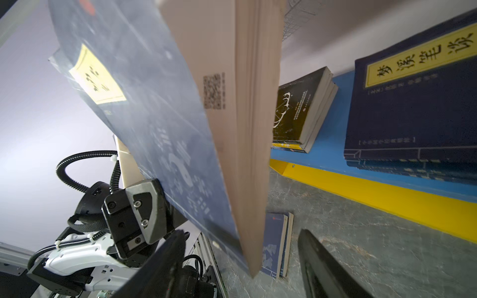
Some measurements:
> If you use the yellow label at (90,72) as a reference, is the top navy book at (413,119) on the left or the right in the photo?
Right
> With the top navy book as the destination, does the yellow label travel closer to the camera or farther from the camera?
Farther
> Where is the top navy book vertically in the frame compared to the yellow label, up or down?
Down
